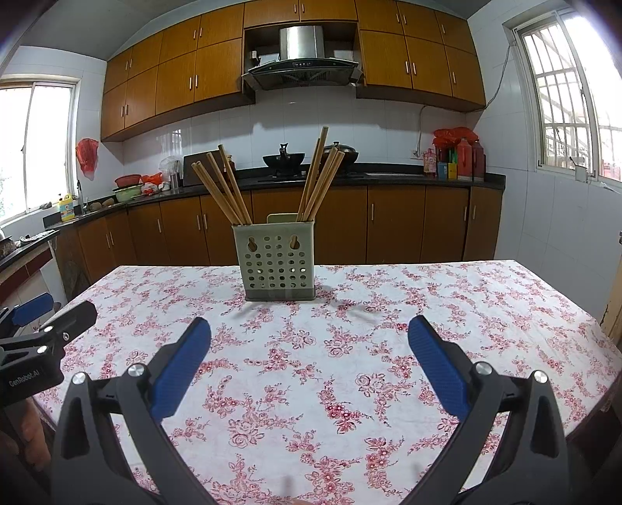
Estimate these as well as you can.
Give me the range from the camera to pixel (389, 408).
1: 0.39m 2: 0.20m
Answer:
2
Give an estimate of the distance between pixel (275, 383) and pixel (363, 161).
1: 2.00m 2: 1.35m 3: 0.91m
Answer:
1
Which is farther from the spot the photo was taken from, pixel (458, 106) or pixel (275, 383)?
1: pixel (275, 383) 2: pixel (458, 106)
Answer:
2
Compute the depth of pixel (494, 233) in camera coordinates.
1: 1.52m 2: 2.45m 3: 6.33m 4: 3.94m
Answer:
1
